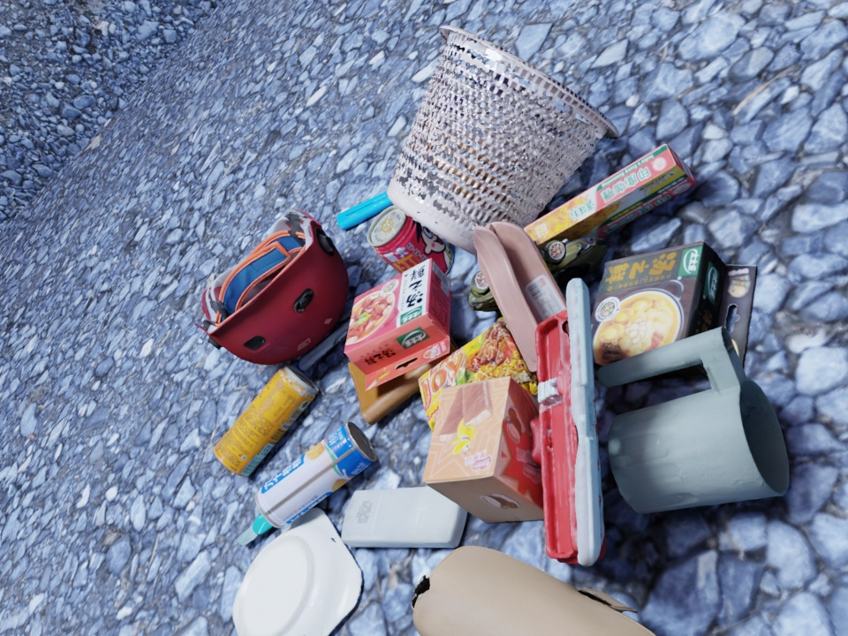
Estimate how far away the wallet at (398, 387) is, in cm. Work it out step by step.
Endpoints: (348, 364), (436, 364)
True span ≈ 10.1 cm
Span in pixels = 436 - 348 = 88 px
Focal length ≈ 810 px
Depth = focal length · true span / span in pixels = 810 · 10.1 / 88 = 93.0 cm
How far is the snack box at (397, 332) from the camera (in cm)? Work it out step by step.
Endpoints: (344, 352), (450, 296)
True span ≈ 13.4 cm
Span in pixels = √((450 - 344)² + (352 - 296)²) = 120 px
Depth = focal length · true span / span in pixels = 810 · 13.4 / 120 = 90.5 cm
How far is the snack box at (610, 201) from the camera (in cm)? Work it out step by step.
Endpoints: (537, 245), (681, 160)
True span ≈ 16.6 cm
Span in pixels = √((681 - 537)² + (245 - 160)²) = 167 px
Depth = focal length · true span / span in pixels = 810 · 16.6 / 167 = 80.5 cm
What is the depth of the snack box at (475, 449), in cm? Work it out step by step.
Endpoints: (488, 379), (487, 522)
True span ≈ 12.6 cm
Span in pixels = √((488 - 487)² + (522 - 379)²) = 143 px
Depth = focal length · true span / span in pixels = 810 · 12.6 / 143 = 71.4 cm
